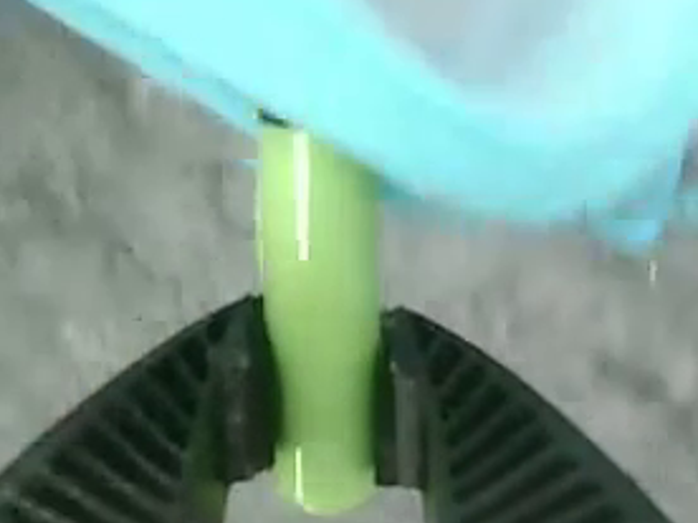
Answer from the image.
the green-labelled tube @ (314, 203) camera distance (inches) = 4.6
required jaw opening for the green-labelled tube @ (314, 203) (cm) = 1.2
